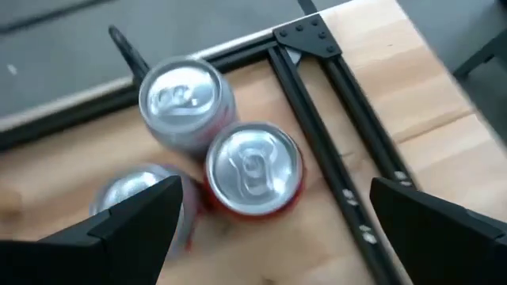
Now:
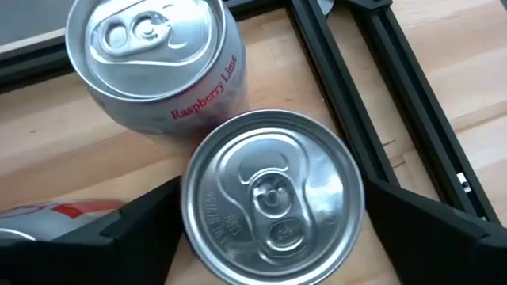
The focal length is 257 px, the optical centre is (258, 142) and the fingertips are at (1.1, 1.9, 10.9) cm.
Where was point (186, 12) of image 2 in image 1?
[199, 82]
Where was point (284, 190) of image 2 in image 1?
[260, 163]
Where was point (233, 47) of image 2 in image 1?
[225, 98]
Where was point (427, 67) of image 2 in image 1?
[374, 95]
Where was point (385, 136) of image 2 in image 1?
[345, 149]
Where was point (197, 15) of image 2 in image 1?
[206, 84]
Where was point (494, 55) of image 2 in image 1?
[425, 85]
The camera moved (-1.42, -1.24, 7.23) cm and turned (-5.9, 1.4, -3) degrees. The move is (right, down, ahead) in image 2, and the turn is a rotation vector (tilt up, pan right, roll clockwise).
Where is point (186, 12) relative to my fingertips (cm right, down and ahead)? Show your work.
Same point in image 1: (199, 82)
Lens distortion: small
Corrected for the turn = (199, 82) rotated by (5.9, -1.4, 3) degrees = (194, 50)
Parallax in y = 50 - 12 = 38 px
Pixels from centre = 50 - 142 = -92 px
Depth = (focal length * move down - pixels from centre * move ahead) / parallax = (257 * (-1.24) - (-92) * 7.23) / 38 = (-318.68 - (-665.16)) / 38 = 346.48 / 38 = 9.1 cm
Right of the camera = (x - centre x) * depth / focal length = (186 - 258) * 9.1 / 257 = -2.5 cm
Down from the camera = (y - centre y) * depth / focal length = (12 - 142) * 9.1 / 257 = -4.6 cm
From the fingertips = (right, down, depth) - fingertips = (-2.5, -4.6, 9.1) - (1.1, 1.9, 10.9) = (-3.6, -6.5, -1.8) cm
Between the fingers? no
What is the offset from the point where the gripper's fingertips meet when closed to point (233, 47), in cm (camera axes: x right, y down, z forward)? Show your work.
Same point in image 1: (225, 98)
Lens distortion: small
Corrected for the turn = (225, 98) rotated by (5.9, -1.4, 3) degrees = (221, 68)
Parallax in y = 68 - 47 = 21 px
Pixels from centre = 68 - 142 = -74 px
Depth = (focal length * move down - pixels from centre * move ahead) / parallax = (257 * (-1.24) - (-74) * 7.23) / 21 = (-318.68 - (-535.02)) / 21 = 216.34 / 21 = 10.3 cm
Right of the camera = (x - centre x) * depth / focal length = (233 - 258) * 10.3 / 257 = -1.0 cm
Down from the camera = (y - centre y) * depth / focal length = (47 - 142) * 10.3 / 257 = -3.8 cm
From the fingertips = (right, down, depth) - fingertips = (-1.0, -3.8, 10.3) - (1.1, 1.9, 10.9) = (-2.1, -5.7, -0.6) cm
Between the fingers? no
